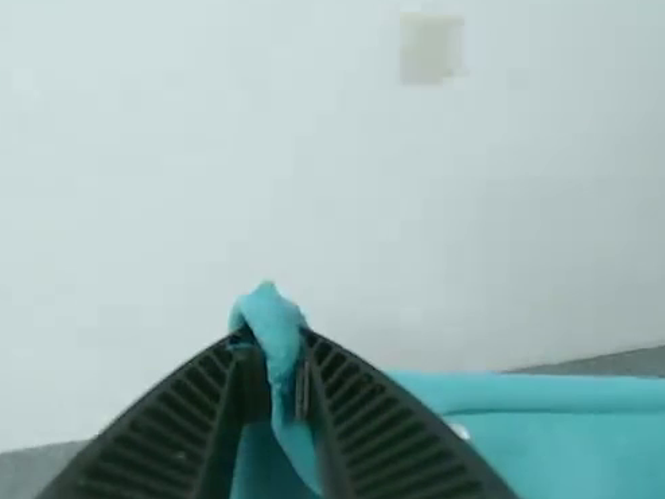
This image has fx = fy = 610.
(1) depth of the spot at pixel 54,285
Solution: approximately 556 mm
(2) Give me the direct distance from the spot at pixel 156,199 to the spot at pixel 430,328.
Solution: approximately 317 mm
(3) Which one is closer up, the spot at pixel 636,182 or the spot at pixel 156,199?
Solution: the spot at pixel 156,199
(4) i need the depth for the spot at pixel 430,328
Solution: approximately 662 mm
